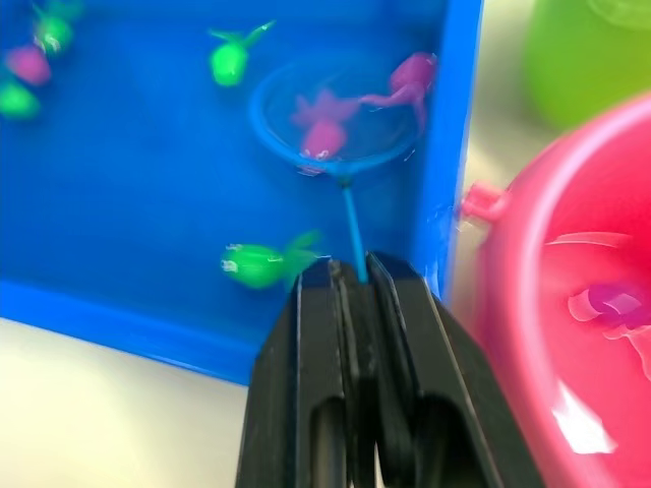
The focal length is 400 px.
i need the depth for the pink bucket at (570, 296)
Answer in millimeters. Just the number.
157
Estimate depth: the pink fish at (609, 300). Answer in millimeters. Just the number.
152
Looking at this photo, what's the depth of point (590, 232)? Answer in millimeters. Just the number.
159
camera to point (624, 296) distance pls
Answer in millimeters. Just the number.
151
